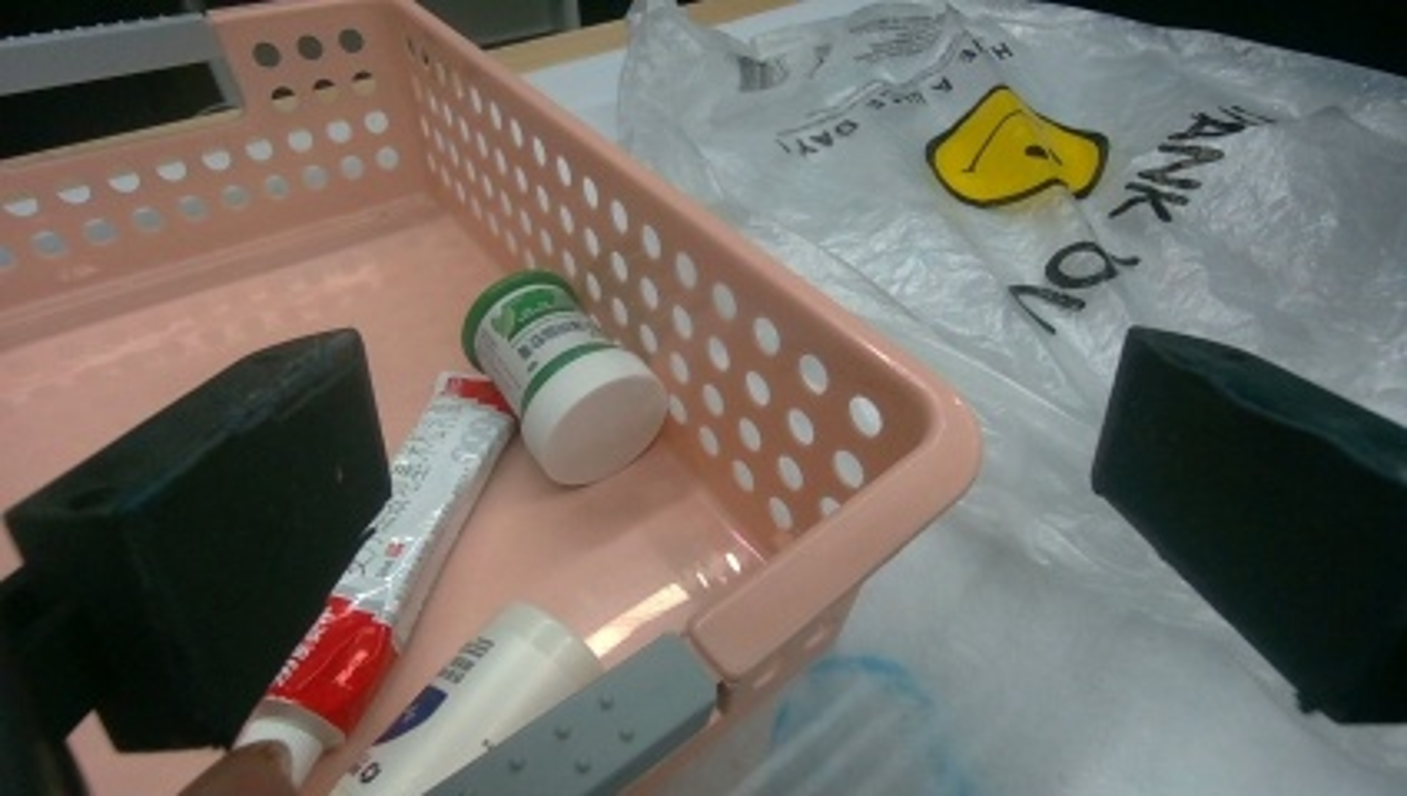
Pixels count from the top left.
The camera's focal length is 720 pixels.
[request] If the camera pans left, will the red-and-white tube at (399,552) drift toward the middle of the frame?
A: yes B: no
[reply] A: yes
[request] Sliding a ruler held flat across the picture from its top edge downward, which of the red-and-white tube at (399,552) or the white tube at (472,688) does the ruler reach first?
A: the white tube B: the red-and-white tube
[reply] B: the red-and-white tube
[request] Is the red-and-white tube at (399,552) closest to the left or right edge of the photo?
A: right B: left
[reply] B: left
